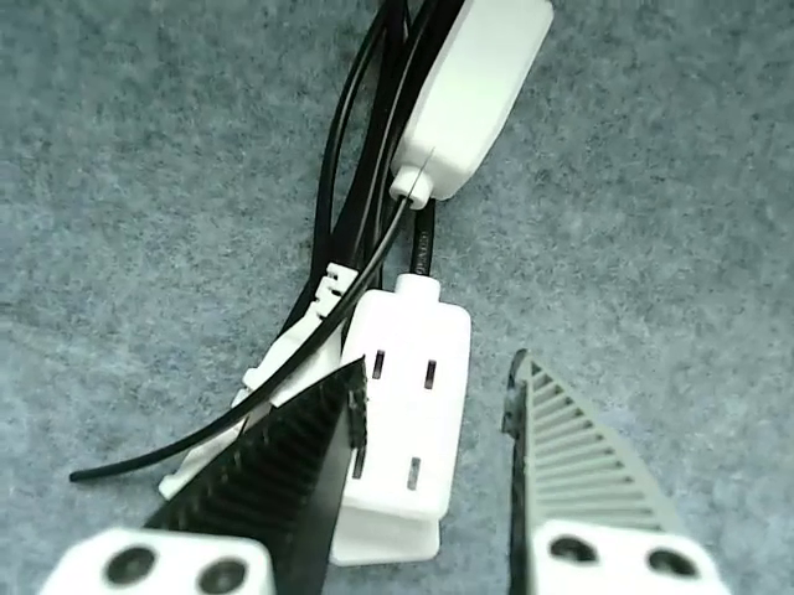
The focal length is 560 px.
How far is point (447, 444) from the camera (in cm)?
13.5
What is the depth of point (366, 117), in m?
0.152
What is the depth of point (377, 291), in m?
0.138
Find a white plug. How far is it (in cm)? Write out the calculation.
Pixel: (412, 337)
Edge pixels: (393, 561), (411, 274)
Span in the image = sqrt((411 - 393)^2 + (561 - 274)^2) = 288 px
Real span ≈ 7.3 cm
Distance from the camera = focal length * real span / span in the image = 560 * 7.3 / 288 = 14.2 cm
